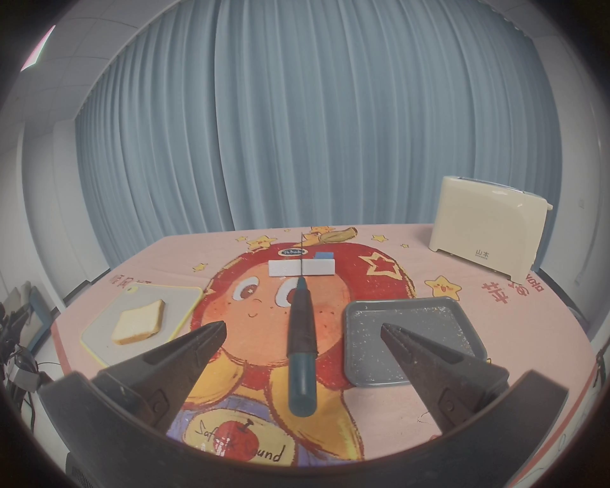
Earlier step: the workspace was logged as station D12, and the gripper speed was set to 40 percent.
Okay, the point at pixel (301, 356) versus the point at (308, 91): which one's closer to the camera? The point at pixel (301, 356) is closer to the camera.
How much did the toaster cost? The photo can't tell us what the toaster cost.
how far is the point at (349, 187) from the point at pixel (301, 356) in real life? About 91.8 centimeters, straight-line.
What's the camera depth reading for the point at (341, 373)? It's about 13.3 centimeters away.
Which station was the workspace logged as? Station D12
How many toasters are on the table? Just one
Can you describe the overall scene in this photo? A table with a pink cartoon-patterned cloth stands in front of a blue-grey curtain. On it are a cream toaster, a dark grey tray, a slice of bread on a pale board and a tool with a dark and blue handle. Two black gripper fingers reach in from the bottom of the view.
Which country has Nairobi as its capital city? Kenya
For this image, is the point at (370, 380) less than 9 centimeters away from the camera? nope
